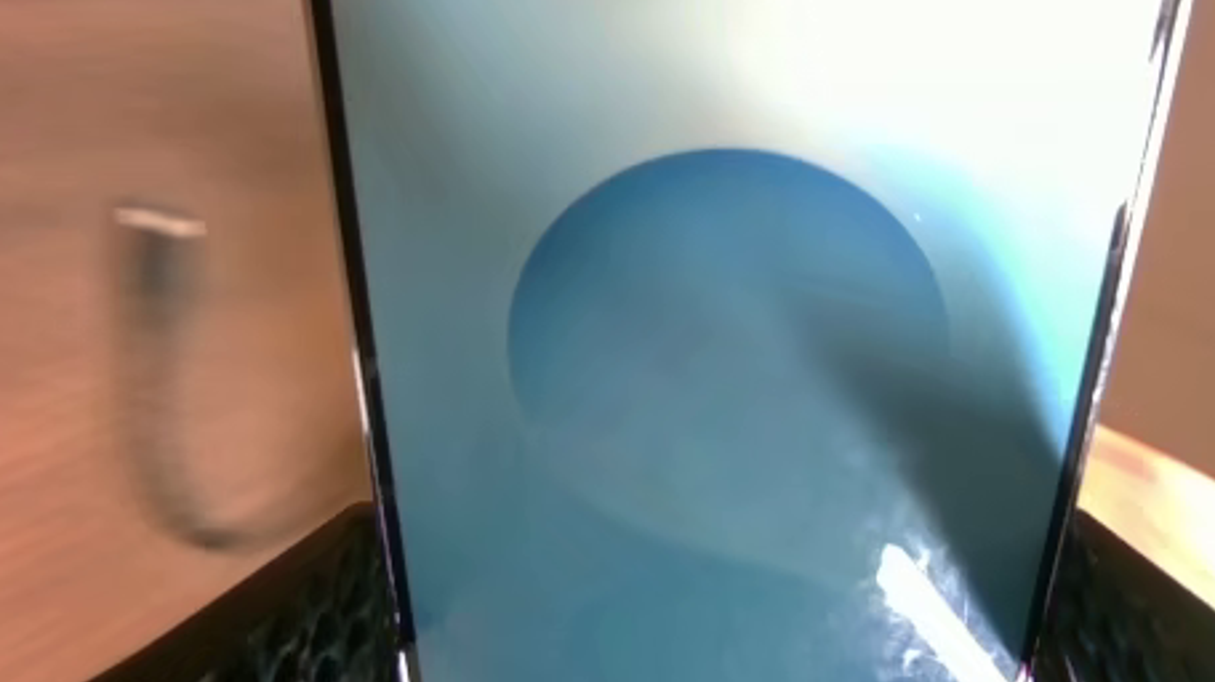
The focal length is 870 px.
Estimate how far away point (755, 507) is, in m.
0.087
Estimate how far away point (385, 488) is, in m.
0.087
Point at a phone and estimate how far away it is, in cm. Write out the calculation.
Position in the image: (750, 49)
Opposite edges: (345, 258), (1131, 258)
Span in the image = 1131 − 345 = 786 px
Actual span ≈ 7.1 cm
Depth = focal length × actual span / span in the image = 870 × 7.1 / 786 = 7.9 cm
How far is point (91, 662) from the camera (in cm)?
30.0
